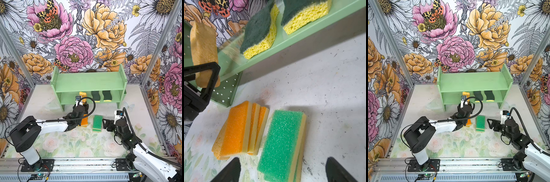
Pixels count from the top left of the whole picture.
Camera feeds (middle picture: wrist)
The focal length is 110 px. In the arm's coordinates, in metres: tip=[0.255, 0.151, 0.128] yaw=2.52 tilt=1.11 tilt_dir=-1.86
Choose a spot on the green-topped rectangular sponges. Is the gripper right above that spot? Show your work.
Green-topped rectangular sponges: pixel (280, 143)
Spot straight below the gripper: (321, 166)
Offset right in the picture ≈ -0.056 m
Offset up in the picture ≈ 0.036 m
Picture right, in the arm's axes = (cos(yaw), sin(yaw)) = (cos(2.52), sin(2.52)) = (-0.813, 0.582)
Picture up, in the arm's axes = (-sin(yaw), cos(yaw)) = (-0.582, -0.813)
Move = offset right · picture right + offset up · picture up = -0.056 · (-0.813, 0.582) + 0.036 · (-0.582, -0.813) = (0.025, -0.062) m
Target = tip + move = (0.255, 0.151) + (0.025, -0.062) = (0.280, 0.089) m
Distance to move = √(0.025² + (-0.062)²) = 0.067 m
Lined up (within 0.02 m)? 0.067 ≥ 0.02, so no
